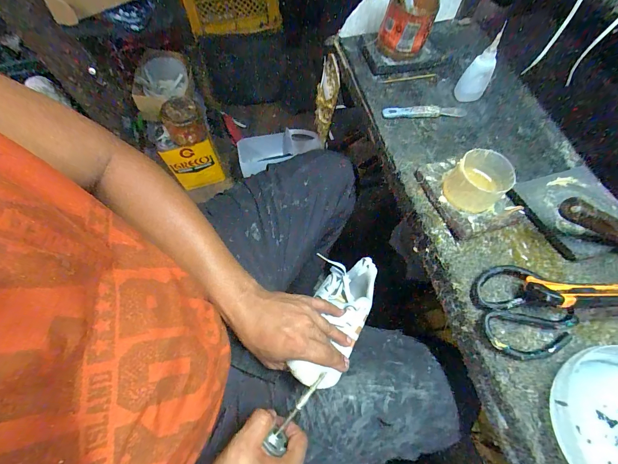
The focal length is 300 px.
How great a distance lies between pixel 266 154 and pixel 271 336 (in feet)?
2.624

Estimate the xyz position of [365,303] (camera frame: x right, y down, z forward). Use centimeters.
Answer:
(8.2, 10.5, 43.6)

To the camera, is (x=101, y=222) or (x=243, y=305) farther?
(x=243, y=305)

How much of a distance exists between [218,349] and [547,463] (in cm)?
34.7

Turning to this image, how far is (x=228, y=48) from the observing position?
3.306 ft

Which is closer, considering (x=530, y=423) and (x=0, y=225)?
(x=0, y=225)

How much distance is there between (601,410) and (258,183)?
499mm

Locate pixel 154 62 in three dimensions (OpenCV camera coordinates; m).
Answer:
(-0.467, -0.512, 0.894)

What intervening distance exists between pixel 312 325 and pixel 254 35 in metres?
1.087

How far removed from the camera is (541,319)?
1.080 feet

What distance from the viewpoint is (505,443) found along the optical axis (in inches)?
12.74

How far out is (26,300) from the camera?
185 millimetres

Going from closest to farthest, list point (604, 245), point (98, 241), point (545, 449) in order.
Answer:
point (98, 241) → point (545, 449) → point (604, 245)

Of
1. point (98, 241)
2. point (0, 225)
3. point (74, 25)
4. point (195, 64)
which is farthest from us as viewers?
point (195, 64)

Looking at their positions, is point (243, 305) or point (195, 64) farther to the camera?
point (195, 64)

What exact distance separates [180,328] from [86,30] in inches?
32.10

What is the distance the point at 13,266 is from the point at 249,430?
0.237 metres

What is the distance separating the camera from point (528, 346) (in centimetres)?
33.0

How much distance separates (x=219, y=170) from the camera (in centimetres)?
106.4

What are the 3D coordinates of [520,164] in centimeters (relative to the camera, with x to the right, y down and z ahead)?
(32.4, -10.3, 45.4)

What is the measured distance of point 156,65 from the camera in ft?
3.013

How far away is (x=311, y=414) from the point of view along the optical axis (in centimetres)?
35.1

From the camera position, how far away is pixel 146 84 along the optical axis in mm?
888
